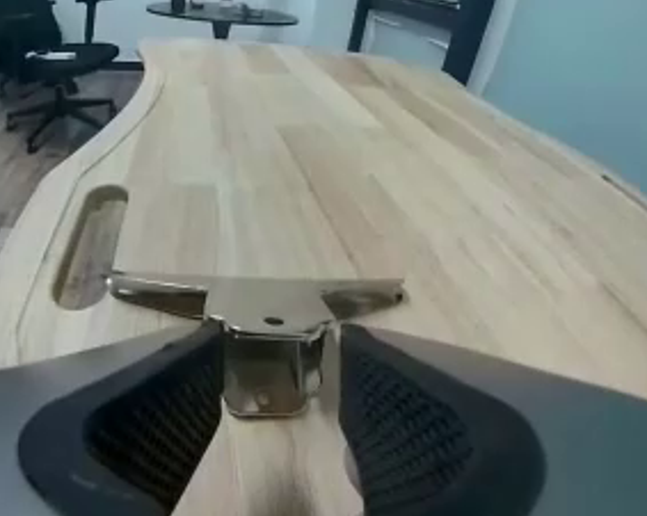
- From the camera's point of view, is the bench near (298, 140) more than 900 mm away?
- no
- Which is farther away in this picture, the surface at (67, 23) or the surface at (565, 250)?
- the surface at (67, 23)
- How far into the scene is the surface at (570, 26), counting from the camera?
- around 764 mm
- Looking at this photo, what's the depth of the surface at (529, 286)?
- around 256 mm
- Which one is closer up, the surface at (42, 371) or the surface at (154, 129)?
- the surface at (42, 371)
